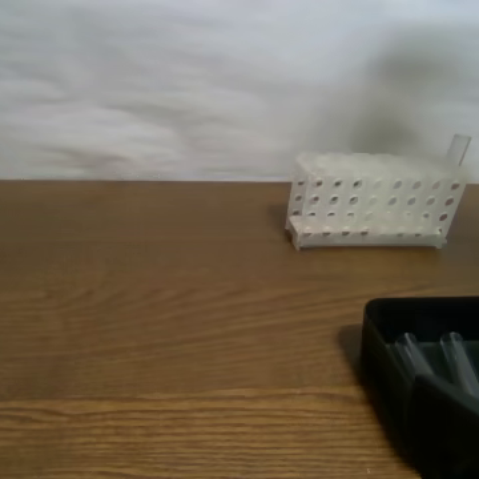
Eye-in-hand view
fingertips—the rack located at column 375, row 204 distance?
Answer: 16.9 inches
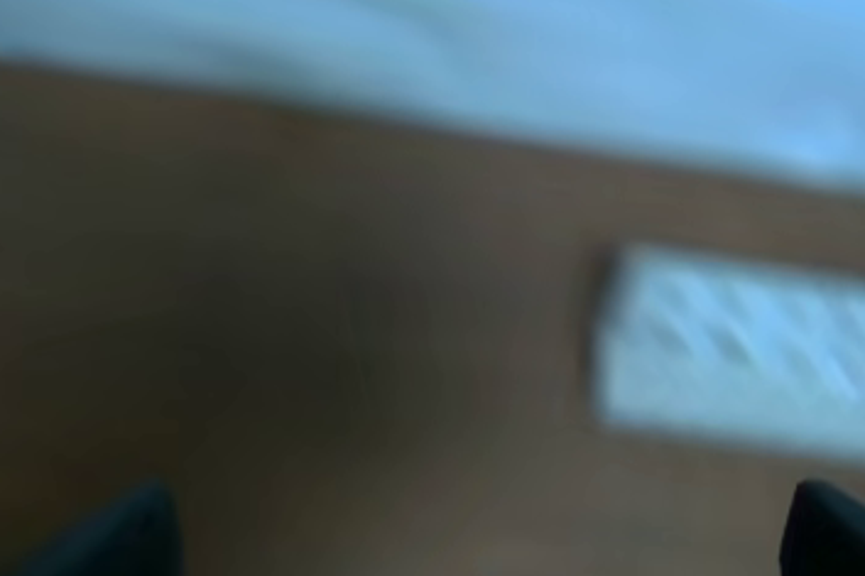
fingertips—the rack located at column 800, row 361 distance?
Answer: 12.4 inches
